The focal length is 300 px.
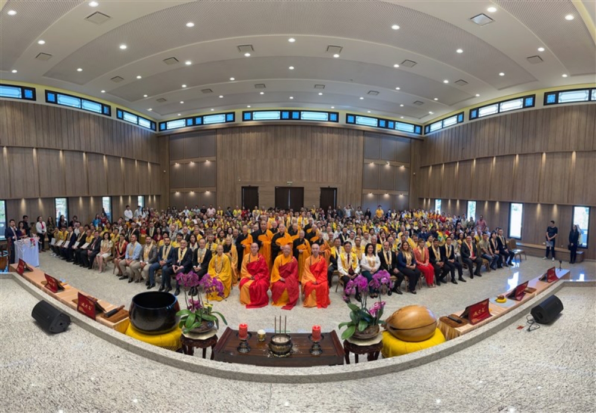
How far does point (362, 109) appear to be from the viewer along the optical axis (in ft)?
60.4

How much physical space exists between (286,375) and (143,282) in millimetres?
6630

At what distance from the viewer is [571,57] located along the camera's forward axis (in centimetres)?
959

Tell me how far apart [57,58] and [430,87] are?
48.5 feet

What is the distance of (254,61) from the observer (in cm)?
1120

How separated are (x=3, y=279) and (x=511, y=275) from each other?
12441 millimetres

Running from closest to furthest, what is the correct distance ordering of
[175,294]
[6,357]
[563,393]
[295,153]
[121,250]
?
[563,393] < [6,357] < [175,294] < [121,250] < [295,153]

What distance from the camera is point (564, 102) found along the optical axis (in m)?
12.1

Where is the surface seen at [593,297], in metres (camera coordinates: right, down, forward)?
(4.74, 1.46, 4.76)

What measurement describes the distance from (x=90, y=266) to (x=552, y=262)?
16.2 meters

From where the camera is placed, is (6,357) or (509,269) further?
(509,269)

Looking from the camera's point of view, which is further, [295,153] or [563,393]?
[295,153]

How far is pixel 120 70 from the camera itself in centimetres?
1174

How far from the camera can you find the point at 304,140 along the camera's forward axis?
62.6ft

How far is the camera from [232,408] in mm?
2162

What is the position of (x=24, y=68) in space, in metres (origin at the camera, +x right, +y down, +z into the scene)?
(-10.19, -5.16, 11.09)

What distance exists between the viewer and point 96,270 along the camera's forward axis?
905 centimetres

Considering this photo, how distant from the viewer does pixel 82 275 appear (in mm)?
8422

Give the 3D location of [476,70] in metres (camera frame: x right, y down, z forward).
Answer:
(6.78, -5.19, 11.30)

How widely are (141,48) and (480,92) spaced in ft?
46.6

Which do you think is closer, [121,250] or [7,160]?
[121,250]

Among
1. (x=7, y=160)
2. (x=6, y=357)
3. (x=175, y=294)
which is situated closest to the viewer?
(x=6, y=357)

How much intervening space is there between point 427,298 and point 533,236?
992 centimetres
